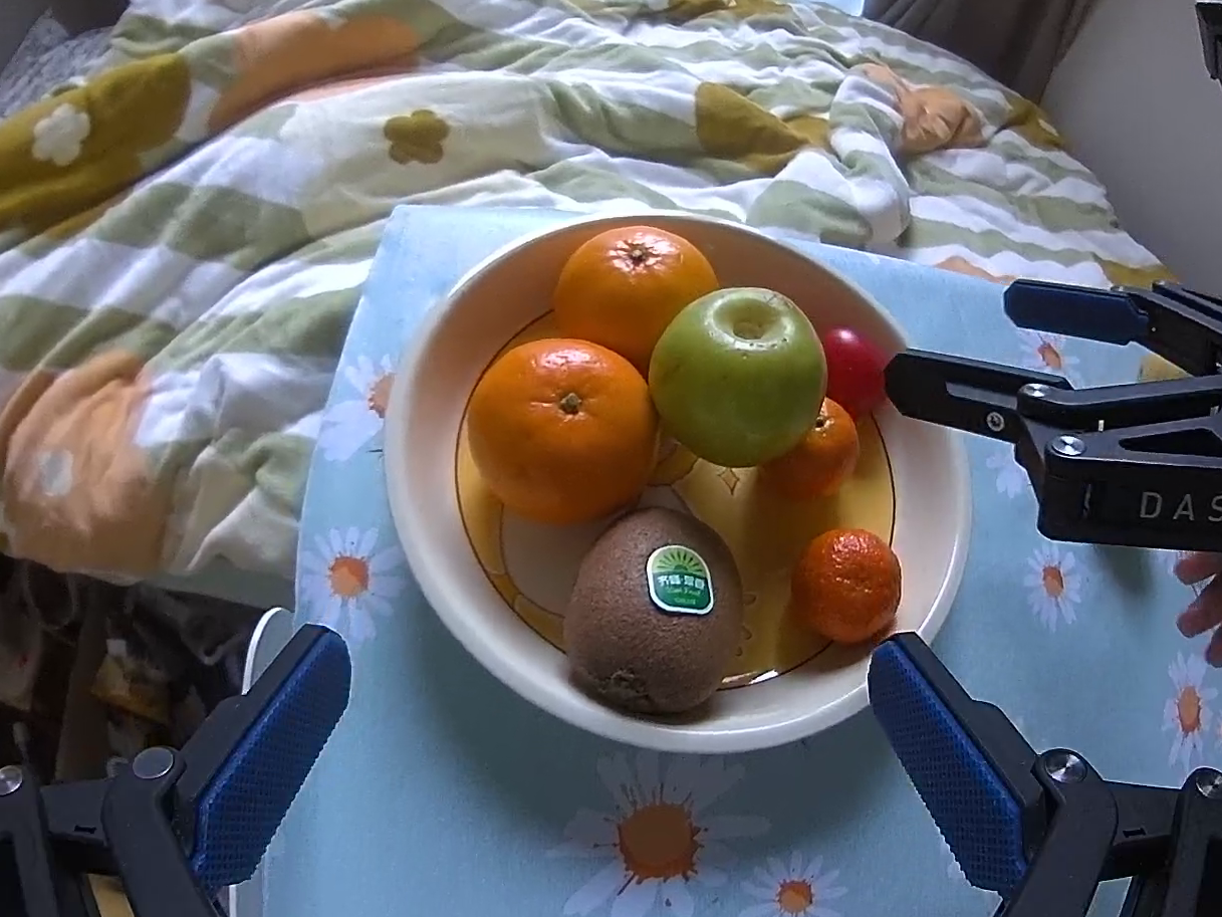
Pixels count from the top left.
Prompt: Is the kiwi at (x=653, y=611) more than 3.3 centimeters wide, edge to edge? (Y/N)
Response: Y

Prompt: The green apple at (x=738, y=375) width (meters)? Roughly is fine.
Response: about 0.05 meters

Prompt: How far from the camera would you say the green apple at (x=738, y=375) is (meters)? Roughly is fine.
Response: about 0.16 meters

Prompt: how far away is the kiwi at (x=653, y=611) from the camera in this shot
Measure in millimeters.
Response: about 150 millimeters

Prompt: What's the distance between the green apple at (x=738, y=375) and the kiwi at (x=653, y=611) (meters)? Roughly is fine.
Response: about 0.06 meters

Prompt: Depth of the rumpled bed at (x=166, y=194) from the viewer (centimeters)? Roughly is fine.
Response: about 45 centimeters

